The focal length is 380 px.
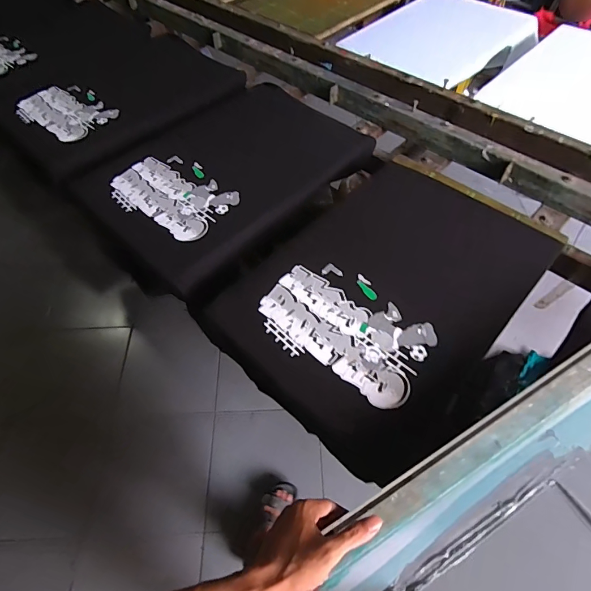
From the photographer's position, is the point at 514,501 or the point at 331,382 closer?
the point at 514,501

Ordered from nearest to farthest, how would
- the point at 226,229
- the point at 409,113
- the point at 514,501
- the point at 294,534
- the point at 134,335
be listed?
the point at 294,534
the point at 514,501
the point at 226,229
the point at 409,113
the point at 134,335

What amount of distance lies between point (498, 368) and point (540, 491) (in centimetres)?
78.6

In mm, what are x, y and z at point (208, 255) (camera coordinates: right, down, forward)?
(-175, -80, 760)

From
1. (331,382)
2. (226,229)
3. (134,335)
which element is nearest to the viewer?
(331,382)

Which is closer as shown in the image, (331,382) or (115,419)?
(331,382)

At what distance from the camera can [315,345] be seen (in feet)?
2.057

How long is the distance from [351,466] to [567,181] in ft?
2.416

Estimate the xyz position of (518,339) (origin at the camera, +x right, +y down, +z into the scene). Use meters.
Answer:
(0.738, 0.145, 1.258)

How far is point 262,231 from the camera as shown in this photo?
801 millimetres

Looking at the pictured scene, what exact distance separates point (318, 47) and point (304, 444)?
1.404 metres

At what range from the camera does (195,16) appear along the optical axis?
1.393 metres

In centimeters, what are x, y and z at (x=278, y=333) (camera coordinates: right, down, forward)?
(-2.8, 6.4, 64.3)

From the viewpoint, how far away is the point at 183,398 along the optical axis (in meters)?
1.773

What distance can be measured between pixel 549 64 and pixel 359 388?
1.302 metres

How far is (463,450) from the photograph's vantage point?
0.472 m

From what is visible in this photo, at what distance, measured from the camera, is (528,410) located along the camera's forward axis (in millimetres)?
490

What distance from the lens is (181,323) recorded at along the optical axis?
1662 mm

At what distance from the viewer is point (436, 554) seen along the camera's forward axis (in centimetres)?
43.0

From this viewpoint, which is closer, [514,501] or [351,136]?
[514,501]

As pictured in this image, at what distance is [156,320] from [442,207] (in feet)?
4.222

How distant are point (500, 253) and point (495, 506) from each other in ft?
1.616

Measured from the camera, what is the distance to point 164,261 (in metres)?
0.772
